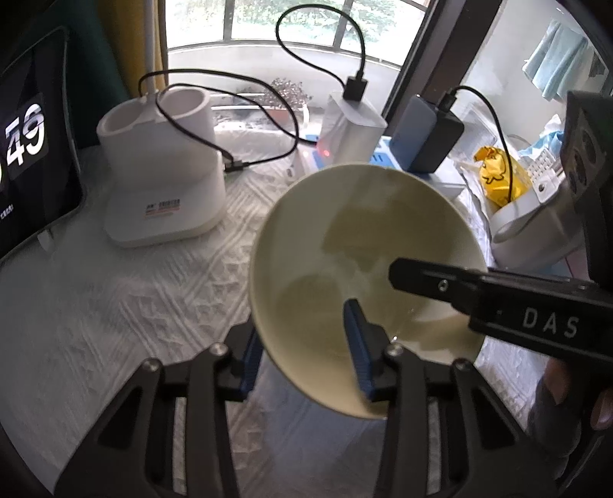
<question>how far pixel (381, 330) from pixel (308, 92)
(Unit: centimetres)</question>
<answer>I get 162.7 cm.</answer>
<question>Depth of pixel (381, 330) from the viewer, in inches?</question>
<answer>Roughly 3.5 in from the viewpoint.</answer>
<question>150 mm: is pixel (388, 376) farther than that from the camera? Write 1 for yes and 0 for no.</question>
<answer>0</answer>
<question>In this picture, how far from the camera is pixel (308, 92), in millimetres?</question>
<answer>1319 mm, roughly.</answer>
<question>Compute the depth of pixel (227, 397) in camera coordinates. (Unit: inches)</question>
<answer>2.6 in from the camera.</answer>
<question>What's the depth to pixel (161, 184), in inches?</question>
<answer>Pixel (161, 184) sits about 5.7 in away.</answer>
